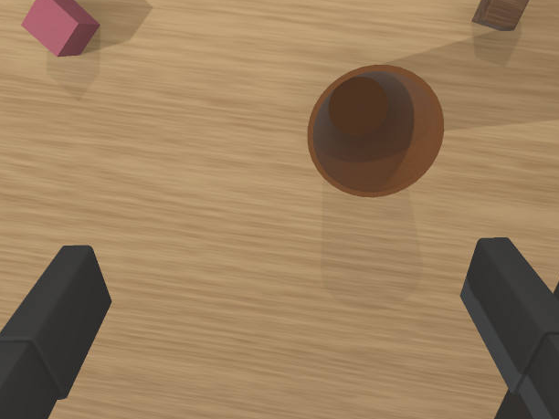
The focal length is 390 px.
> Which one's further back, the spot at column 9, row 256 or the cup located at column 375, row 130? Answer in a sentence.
In terms of distance to the camera, between the spot at column 9, row 256 and the cup located at column 375, row 130 the larger belongs to the spot at column 9, row 256.
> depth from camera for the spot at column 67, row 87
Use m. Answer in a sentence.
The range from the camera to the spot at column 67, row 87 is 0.305 m.
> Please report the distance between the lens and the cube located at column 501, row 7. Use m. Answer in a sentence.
In camera coordinates, the cube located at column 501, row 7 has a depth of 0.240 m.
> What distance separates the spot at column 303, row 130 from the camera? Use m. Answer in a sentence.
As far as I can tell, the spot at column 303, row 130 is 0.302 m from the camera.
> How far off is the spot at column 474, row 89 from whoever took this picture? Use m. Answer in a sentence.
From the lens, the spot at column 474, row 89 is about 0.280 m away.
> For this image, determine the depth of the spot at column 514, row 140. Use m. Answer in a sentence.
The camera's distance to the spot at column 514, row 140 comes out to 0.291 m.
